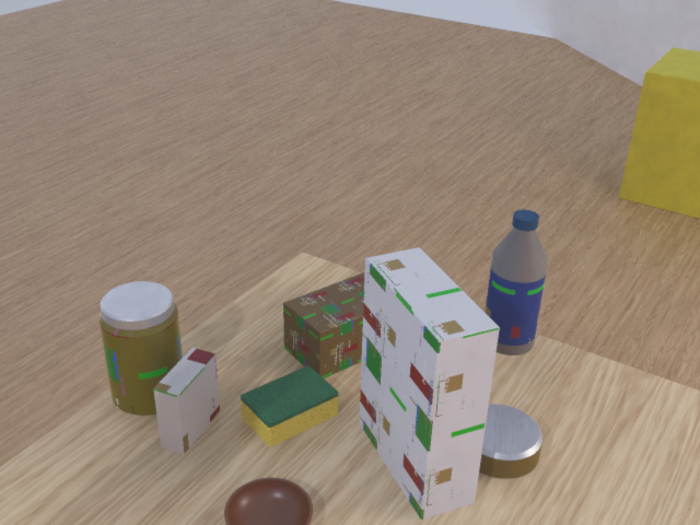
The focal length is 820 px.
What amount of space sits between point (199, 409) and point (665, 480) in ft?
1.621

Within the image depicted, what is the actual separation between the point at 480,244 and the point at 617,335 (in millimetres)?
629

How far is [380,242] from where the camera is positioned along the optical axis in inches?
114.45

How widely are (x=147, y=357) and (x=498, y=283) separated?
1.382 feet

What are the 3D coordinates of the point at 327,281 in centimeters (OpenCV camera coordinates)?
(-3.2, 2.7, 117.7)

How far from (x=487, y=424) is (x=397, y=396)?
5.11 inches

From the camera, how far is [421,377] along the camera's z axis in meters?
0.739

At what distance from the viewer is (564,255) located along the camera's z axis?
2.857 meters

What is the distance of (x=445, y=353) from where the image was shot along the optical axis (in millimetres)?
704

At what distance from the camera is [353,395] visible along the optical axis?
96.3 centimetres

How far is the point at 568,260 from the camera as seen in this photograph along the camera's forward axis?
2825mm

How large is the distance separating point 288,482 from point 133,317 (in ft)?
0.768

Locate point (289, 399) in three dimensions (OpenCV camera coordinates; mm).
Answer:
(-67, 151, 901)

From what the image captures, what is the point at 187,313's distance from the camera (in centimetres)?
249.8

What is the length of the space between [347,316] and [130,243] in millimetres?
2035

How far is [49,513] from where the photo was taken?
0.798 m

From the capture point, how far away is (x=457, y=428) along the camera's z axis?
75.8 cm

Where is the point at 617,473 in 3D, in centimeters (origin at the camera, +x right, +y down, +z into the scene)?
(28.0, 22.0, 86.6)
